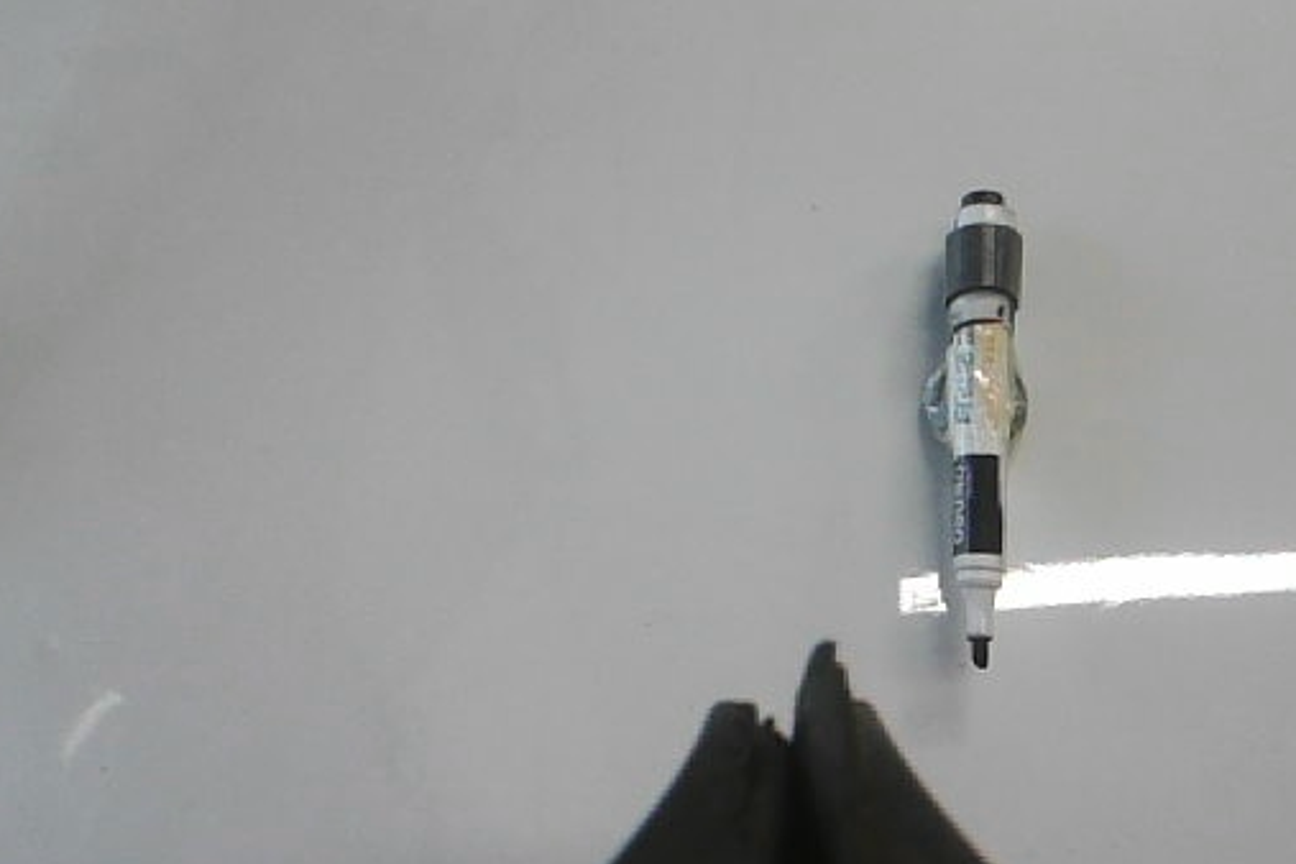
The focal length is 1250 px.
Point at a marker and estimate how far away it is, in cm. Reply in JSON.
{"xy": [975, 394], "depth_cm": 35.1}
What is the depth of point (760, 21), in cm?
39.2
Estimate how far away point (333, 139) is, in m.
0.388
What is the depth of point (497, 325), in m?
0.379
